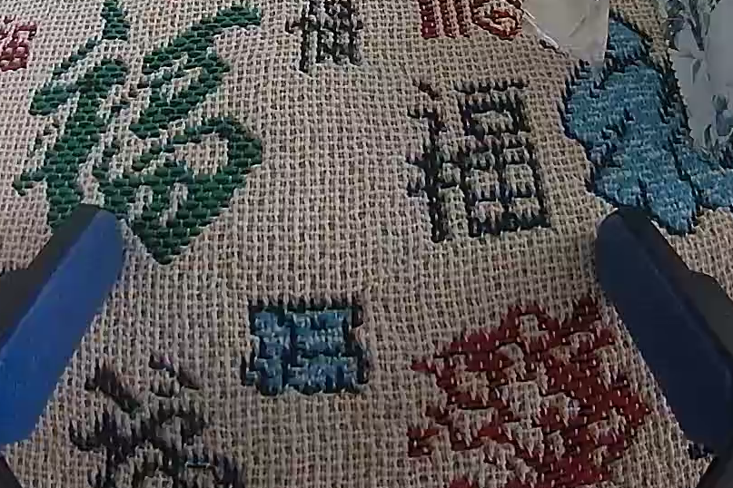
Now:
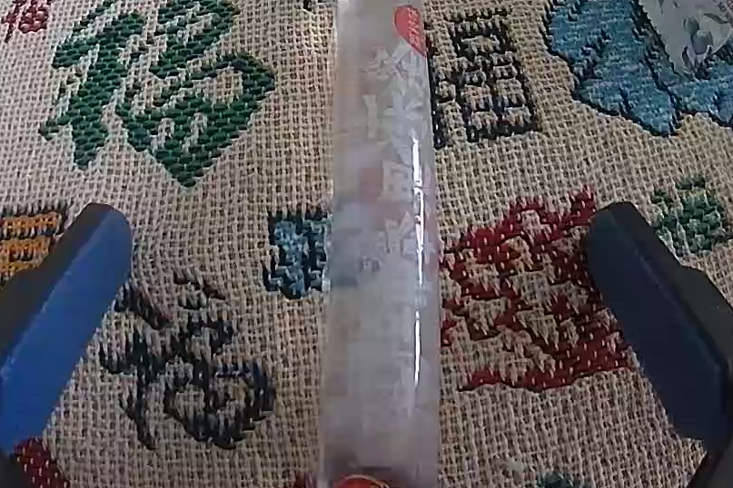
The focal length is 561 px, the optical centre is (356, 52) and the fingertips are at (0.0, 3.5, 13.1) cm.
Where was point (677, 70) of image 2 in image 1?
[701, 156]
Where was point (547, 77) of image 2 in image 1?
[561, 164]
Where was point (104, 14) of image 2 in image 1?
[86, 57]
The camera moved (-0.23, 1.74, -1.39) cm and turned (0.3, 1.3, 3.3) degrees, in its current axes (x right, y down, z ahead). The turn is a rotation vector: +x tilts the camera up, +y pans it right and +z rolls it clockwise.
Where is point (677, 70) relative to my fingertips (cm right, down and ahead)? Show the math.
Same point in image 1: (701, 156)
Lens distortion: too large to triangulate
Depth by eye: about 13.6 cm
Right of the camera: about 8.8 cm
Down from the camera: about 0.5 cm
From the fingertips = (right, down, depth) - fingertips = (8.8, 0.5, 13.6) - (0.0, 3.5, 13.1) = (8.8, -3.0, 0.5) cm
Between the fingers? no
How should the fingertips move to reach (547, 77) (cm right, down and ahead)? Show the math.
Same point in image 1: (561, 164)
Lens distortion: small
Corrected for the turn = (561, 164) rotated by (-0.3, -1.3, -3.3) degrees = (553, 155)
Disparity in y = 155 - 77 = 78 px
Pixels from centre = 155 - 52 = 103 px
Depth = (focal length * move down - pixels from centre * move ahead) / disparity = (561 * 1.74 - 103 * (-1.39)) / 78 = (976.14 - (-143.17)) / 78 = 1119.31 / 78 = 14.4 cm
Right of the camera: about 5.1 cm
Down from the camera: about 0.7 cm
From the fingertips = (right, down, depth) - fingertips = (5.1, 0.7, 14.4) - (0.0, 3.5, 13.1) = (5.1, -2.8, 1.3) cm
Between the fingers? no
